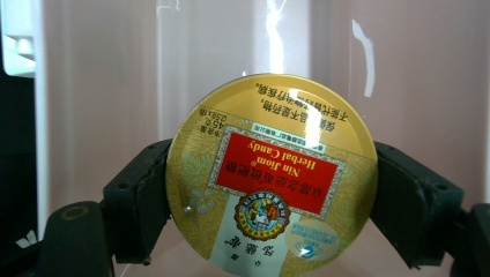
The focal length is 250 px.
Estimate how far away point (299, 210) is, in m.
0.081
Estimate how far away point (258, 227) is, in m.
0.081
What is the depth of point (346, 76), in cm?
20.9
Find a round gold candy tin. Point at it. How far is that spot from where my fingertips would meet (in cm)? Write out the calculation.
Where the fingertips would meet: pixel (264, 152), depth: about 11.2 cm
Round gold candy tin: pixel (271, 180), depth: about 7.9 cm
Ahead = object depth - fingertip depth = 7.9 - 11.2 = -3.3 cm
Right of the fingertips: about -0.1 cm
Down from the fingertips: about 0.7 cm
Total distance = sqrt(ahead^2 + right^2 + down^2) = sqrt((-3.3)^2 + (-0.1)^2 + 0.7^2) = 3.4 cm
